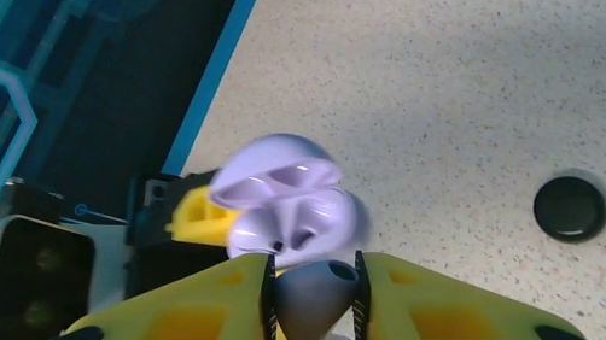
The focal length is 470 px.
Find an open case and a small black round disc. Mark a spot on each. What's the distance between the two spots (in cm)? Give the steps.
Open case: at (289, 212), depth ≈ 15.6 cm
Small black round disc: at (570, 209), depth ≈ 33.9 cm
Offset in the image plane ≈ 20.0 cm
Depth offset = 33.9 - 15.6 = 18.3 cm
Distance = √(offset in the image plane² + depth offset²) = √(20.0² + 18.3²) = 27.1 cm
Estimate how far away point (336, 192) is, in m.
0.15
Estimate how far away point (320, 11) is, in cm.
66.5
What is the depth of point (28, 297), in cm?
15.4
